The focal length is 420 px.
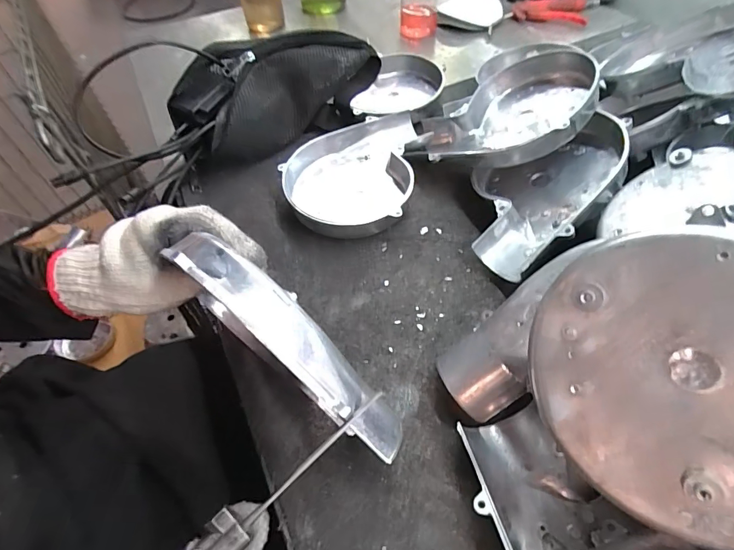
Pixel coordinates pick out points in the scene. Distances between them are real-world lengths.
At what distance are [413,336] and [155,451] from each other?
10.21 inches

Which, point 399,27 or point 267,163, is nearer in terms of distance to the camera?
point 267,163

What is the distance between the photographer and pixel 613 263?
205 mm

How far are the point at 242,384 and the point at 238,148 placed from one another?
29.6cm

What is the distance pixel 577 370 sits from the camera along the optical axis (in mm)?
214

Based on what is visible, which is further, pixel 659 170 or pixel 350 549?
pixel 659 170

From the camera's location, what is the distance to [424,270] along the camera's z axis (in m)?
0.41

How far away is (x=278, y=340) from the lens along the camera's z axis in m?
0.24

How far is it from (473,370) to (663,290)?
0.14m

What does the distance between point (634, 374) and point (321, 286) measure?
10.94 inches

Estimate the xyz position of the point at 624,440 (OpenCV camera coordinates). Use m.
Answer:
(0.125, 0.081, 0.203)

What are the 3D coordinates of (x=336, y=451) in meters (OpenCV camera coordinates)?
(-0.023, 0.132, 0.312)

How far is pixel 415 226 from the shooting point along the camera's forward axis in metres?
0.45

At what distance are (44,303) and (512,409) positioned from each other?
0.36 metres

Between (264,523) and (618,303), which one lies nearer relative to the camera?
(618,303)

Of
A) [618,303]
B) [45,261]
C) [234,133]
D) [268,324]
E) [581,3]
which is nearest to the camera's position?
[618,303]

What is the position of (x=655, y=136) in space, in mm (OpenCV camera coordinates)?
(284, -136, 413)

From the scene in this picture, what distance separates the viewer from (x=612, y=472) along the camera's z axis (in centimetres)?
20.7

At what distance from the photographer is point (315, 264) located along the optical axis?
1.410 feet

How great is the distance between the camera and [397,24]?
30.36 inches

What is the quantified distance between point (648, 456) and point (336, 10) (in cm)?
88.9

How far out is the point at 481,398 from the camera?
0.31 meters

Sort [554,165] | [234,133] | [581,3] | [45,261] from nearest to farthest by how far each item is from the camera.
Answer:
[45,261] → [554,165] → [234,133] → [581,3]
